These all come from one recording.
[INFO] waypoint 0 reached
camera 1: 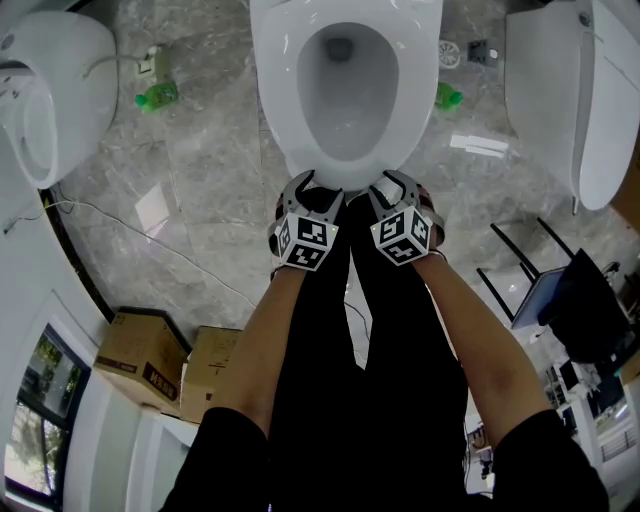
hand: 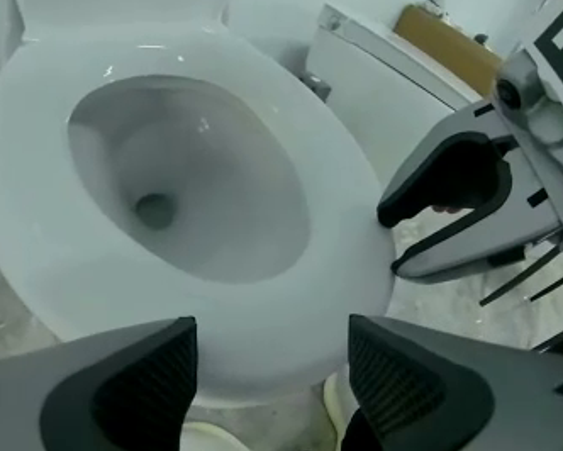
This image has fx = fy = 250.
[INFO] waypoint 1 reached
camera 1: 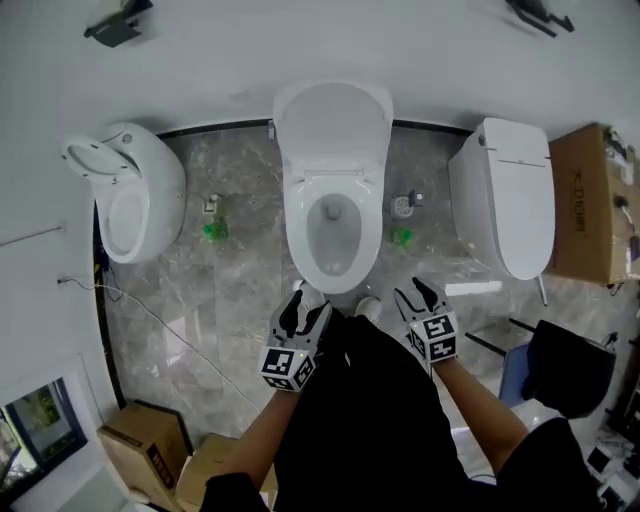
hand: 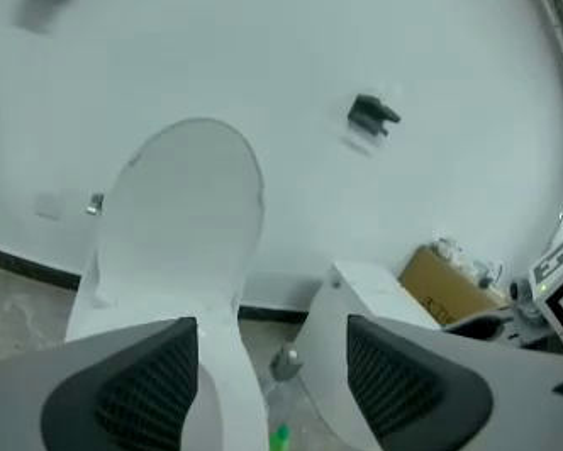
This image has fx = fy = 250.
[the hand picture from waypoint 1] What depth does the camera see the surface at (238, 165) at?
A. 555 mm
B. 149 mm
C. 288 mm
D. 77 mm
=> A
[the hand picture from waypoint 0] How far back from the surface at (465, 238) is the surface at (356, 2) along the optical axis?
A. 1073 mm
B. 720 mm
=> B
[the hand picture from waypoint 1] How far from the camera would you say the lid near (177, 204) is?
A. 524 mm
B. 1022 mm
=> A
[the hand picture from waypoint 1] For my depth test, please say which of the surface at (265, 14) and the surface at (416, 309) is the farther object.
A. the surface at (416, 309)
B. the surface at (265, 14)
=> A
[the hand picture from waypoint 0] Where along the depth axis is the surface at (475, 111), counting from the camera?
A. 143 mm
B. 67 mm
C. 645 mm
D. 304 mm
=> A
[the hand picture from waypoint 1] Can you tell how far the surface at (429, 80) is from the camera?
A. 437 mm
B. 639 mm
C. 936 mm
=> C
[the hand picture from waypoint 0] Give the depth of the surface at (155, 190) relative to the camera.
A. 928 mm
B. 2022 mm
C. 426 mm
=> C
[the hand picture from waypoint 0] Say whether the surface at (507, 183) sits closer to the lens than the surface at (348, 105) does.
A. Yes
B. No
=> A
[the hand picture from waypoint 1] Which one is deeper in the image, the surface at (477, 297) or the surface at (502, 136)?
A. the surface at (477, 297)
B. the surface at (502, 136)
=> B
